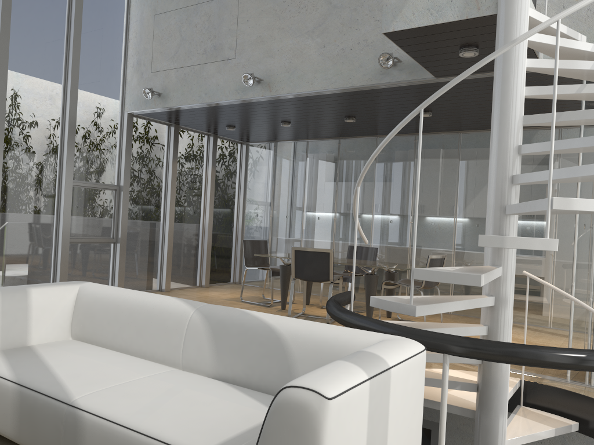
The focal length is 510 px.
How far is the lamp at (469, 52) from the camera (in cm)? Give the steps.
Endpoints: (459, 52), (478, 52)
Actual span ~ 15.9 cm
Apparent span = 478 - 459 = 19 px
Distance from the camera = focal length * actual span / apparent span = 510 * 15.9 / 19 = 426.8 cm
